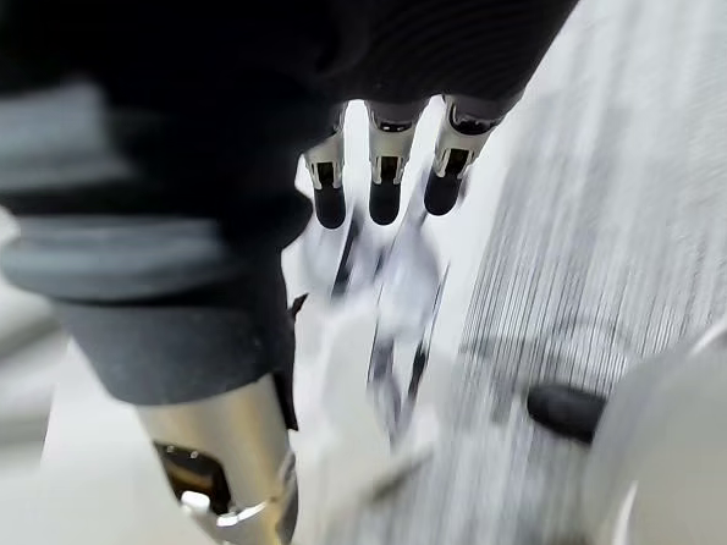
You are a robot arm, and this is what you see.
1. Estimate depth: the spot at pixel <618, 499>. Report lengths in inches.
In camera coordinates, the spot at pixel <618, 499> has a depth of 6.2 inches.
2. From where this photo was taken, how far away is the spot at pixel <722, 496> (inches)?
The spot at pixel <722, 496> is at a depth of 5.3 inches.
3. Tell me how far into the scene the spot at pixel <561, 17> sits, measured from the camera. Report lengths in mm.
Along the camera's viewing axis, the spot at pixel <561, 17> is 66 millimeters out.
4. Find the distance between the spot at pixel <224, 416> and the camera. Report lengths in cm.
From the lens, the spot at pixel <224, 416> is about 6.2 centimeters away.
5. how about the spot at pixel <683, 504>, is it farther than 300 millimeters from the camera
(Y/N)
N
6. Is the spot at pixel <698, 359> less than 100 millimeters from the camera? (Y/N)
N
